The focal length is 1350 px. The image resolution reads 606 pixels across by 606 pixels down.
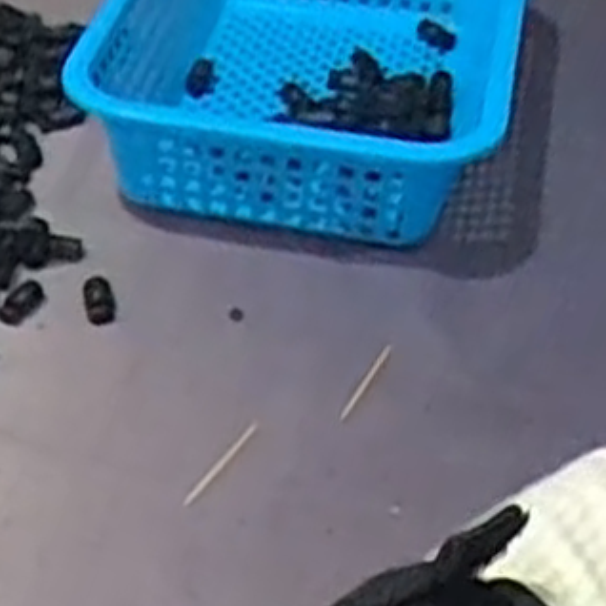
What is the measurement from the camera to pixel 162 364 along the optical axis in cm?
65.2

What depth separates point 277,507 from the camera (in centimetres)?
57.3

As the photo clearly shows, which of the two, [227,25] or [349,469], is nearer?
[349,469]

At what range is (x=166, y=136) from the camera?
679mm

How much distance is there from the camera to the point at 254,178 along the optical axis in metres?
0.700

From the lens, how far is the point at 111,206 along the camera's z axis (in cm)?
73.6

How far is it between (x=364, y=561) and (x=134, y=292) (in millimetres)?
199

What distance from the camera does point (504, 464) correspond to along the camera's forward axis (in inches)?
24.40

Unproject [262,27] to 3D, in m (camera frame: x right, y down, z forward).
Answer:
(-0.028, -0.177, 0.904)

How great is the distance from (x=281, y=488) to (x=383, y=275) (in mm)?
167

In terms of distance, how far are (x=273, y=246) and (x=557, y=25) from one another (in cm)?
31.2

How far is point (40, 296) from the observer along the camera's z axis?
0.671 metres

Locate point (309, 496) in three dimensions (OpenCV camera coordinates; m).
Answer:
(0.003, 0.083, 0.580)

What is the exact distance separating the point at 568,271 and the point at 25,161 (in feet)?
0.998

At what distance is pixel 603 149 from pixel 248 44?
23.7 centimetres

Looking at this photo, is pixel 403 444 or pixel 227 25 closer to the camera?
pixel 403 444

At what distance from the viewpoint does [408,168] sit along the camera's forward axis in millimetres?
672

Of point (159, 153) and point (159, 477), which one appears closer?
point (159, 477)

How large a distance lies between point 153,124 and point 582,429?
255mm

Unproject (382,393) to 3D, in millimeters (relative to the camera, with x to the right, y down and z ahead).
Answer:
(37, 43, 637)

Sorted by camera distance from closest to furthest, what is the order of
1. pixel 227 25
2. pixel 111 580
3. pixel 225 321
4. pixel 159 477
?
pixel 111 580, pixel 159 477, pixel 225 321, pixel 227 25

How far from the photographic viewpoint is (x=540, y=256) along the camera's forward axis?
2.440 feet

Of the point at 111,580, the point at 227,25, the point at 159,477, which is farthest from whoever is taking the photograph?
the point at 227,25
